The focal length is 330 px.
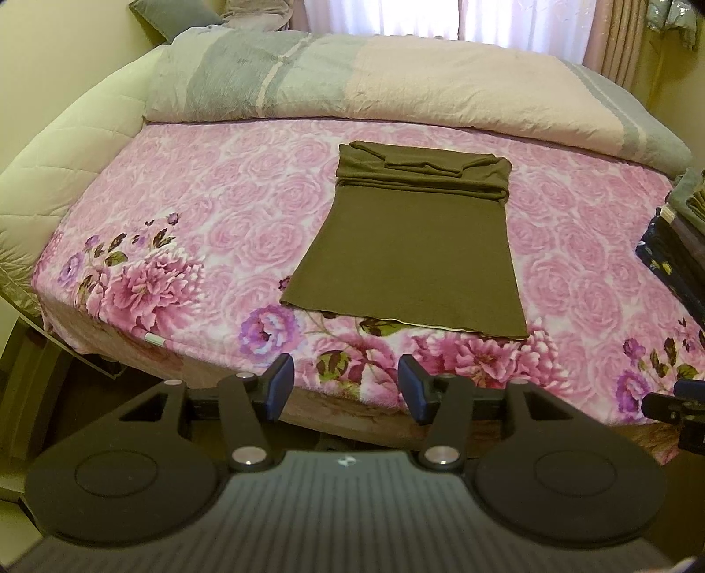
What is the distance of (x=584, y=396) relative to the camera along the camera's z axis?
0.39 metres

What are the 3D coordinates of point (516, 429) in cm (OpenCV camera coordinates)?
(4.0, 3.4, 6.4)

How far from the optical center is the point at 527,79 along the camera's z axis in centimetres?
81.8

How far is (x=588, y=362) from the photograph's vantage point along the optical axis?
41.7cm

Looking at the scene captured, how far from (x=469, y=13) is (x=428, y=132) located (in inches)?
51.18

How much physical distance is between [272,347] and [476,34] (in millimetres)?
1977

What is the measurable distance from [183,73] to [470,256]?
1.14 m

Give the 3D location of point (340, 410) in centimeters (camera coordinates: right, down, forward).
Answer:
(-0.6, 19.2, 47.7)

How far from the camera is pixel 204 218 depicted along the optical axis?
27.05 inches

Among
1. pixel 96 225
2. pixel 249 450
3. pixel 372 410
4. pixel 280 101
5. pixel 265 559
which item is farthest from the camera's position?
pixel 280 101

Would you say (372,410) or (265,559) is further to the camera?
(372,410)

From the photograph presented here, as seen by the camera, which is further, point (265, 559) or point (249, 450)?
point (249, 450)

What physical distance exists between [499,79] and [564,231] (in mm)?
581

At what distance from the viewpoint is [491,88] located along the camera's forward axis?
2.548 ft

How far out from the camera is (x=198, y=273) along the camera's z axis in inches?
23.44

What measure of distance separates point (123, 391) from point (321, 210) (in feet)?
3.38

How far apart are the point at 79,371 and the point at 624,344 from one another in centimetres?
178.1

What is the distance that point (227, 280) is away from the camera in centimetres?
57.7

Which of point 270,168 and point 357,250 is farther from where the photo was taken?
point 270,168

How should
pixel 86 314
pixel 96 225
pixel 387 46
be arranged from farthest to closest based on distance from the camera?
pixel 387 46 → pixel 96 225 → pixel 86 314

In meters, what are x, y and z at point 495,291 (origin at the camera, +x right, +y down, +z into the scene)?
(0.249, 0.012, 0.510)

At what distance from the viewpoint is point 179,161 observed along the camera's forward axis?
85.4 cm

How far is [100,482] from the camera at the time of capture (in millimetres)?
43
